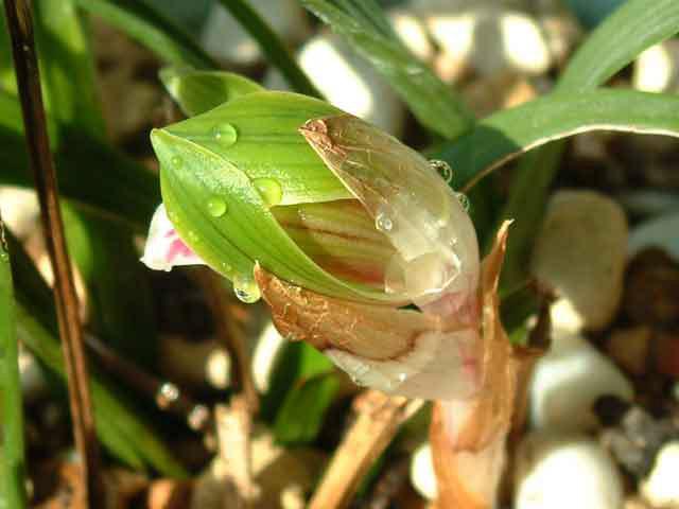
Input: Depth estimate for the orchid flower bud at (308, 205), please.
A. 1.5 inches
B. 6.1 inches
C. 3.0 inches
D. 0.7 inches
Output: B
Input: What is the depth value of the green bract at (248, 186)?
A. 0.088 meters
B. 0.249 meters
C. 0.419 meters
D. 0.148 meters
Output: D
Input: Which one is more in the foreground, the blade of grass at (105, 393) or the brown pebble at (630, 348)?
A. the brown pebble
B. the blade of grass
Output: B
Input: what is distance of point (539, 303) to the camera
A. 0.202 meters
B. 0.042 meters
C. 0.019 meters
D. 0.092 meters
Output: A
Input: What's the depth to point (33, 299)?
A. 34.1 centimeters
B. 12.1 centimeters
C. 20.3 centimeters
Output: C
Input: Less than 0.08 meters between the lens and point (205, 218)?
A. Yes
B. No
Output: B
